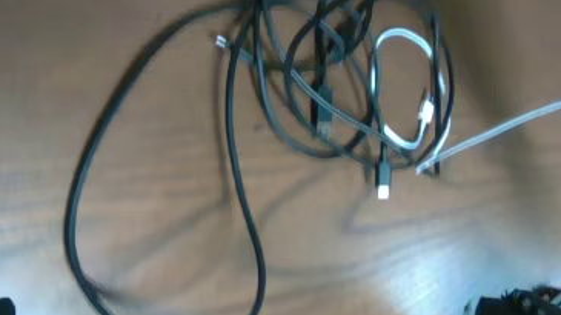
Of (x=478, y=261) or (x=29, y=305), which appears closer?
(x=29, y=305)

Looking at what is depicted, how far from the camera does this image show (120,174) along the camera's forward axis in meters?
0.264

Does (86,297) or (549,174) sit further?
(549,174)

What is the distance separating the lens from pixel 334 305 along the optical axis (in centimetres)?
37.9

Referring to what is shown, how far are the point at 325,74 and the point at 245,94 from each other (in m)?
0.073

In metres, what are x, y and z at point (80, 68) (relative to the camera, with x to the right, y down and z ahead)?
(-0.103, -0.046, 0.248)

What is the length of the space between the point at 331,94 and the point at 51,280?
22.6 centimetres

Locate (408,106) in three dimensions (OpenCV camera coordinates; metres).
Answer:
(0.110, -0.045, 0.443)

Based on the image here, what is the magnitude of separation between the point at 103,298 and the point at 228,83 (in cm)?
14.4

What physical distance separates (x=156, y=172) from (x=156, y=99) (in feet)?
0.137

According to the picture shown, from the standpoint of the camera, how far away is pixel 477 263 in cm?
52.3

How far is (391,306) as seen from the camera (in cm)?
42.6

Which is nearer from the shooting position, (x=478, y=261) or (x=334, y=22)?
(x=334, y=22)

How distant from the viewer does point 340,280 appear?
384mm

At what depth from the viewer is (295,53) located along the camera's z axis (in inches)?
13.84

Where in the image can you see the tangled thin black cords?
[328,94]

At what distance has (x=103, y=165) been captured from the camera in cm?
25.7

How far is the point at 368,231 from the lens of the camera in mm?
406
